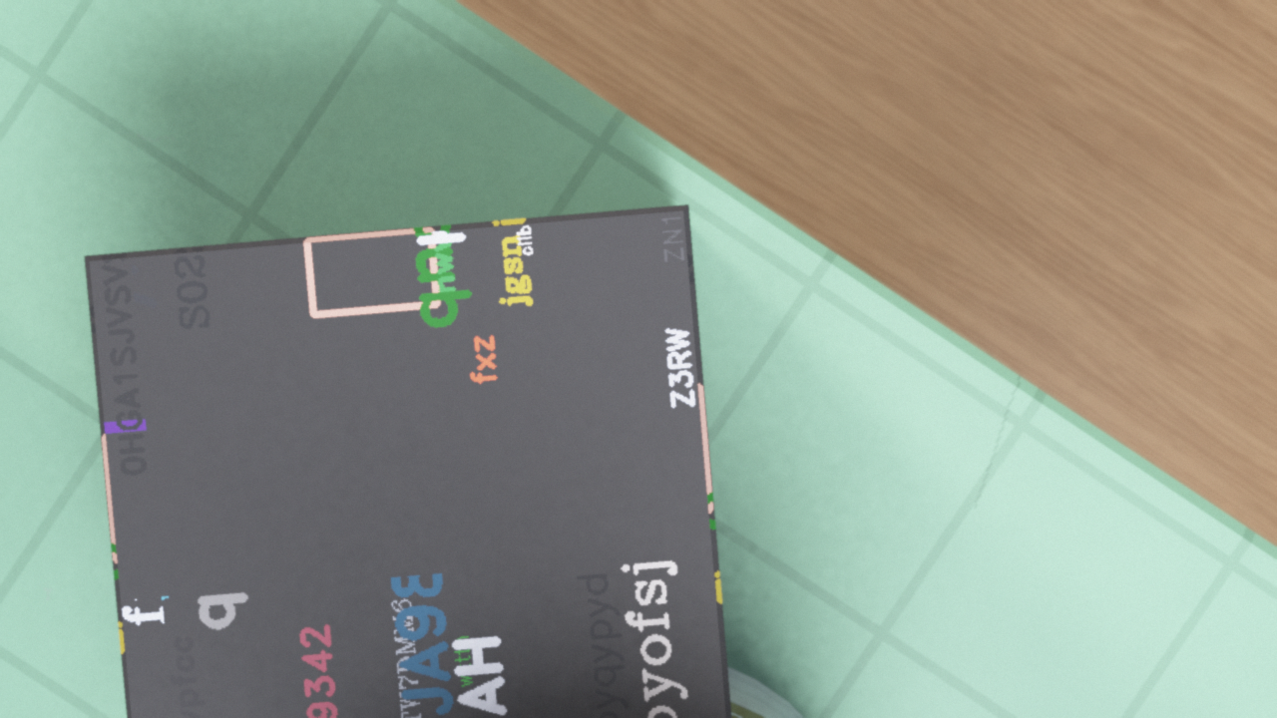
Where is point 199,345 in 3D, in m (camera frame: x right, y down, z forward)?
(-0.058, -0.002, 0.371)

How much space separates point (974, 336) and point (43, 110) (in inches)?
38.02

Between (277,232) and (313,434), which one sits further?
(277,232)

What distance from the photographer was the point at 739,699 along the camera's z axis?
458mm

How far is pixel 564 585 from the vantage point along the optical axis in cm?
37.2

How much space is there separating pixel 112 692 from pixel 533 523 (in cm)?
14.8

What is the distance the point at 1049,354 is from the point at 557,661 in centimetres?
106.5

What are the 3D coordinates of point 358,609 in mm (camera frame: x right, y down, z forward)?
(-37, 33, 372)

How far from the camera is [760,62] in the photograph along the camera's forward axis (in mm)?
1409

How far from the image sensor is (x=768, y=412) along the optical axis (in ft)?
1.605

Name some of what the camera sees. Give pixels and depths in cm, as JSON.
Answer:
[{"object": "box", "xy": [413, 473], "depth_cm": 37.1}]

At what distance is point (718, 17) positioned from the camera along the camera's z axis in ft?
4.621

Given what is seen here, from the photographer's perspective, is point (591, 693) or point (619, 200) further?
point (619, 200)

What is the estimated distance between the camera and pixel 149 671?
37.3cm

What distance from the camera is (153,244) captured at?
1.603 ft

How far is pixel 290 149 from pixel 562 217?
0.129m

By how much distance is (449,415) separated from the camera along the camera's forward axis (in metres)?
0.371
